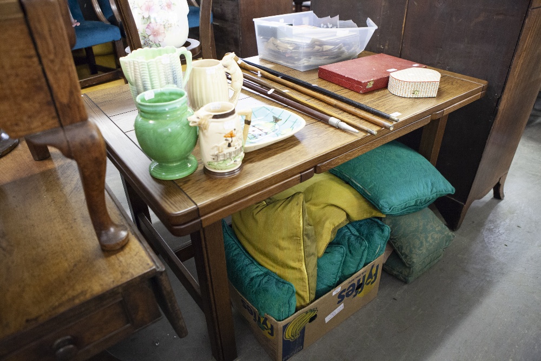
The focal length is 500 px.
The width across the green ceramic vase at (166, 132) works out to 15 centimeters.
The vector from the green cushion at (395, 178) to the yellow cushion at (282, 241) has a length of 49 centimeters.
The real-world length of the clear plastic storage box at (310, 39) comes to approximately 45 centimeters.
Along the camera's viewing axis, the yellow cushion at (282, 241) is 158 centimeters out.
The actual length of the green cushion at (395, 178) is close to 45 centimeters.
